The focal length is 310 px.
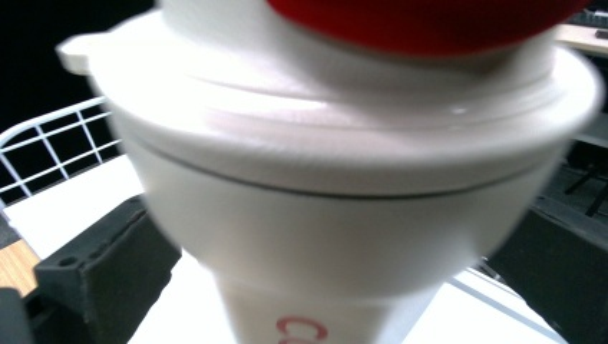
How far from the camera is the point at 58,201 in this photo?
0.735 ft

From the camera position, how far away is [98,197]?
22.9 centimetres

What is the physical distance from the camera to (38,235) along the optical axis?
198 millimetres

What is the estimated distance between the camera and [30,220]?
20.9 cm
